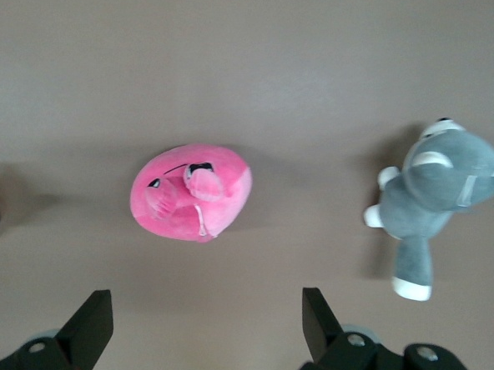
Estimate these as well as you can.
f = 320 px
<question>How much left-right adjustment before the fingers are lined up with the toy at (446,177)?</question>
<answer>Around 11.6 in to the right.</answer>
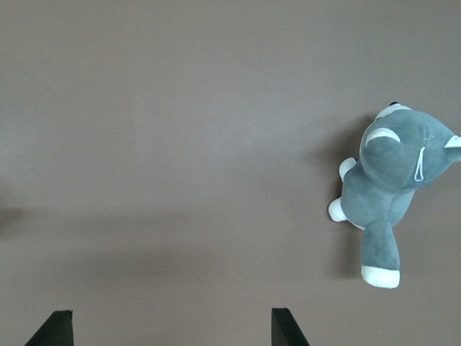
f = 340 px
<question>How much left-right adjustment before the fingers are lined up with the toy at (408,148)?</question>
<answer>Around 11.5 in to the right.</answer>
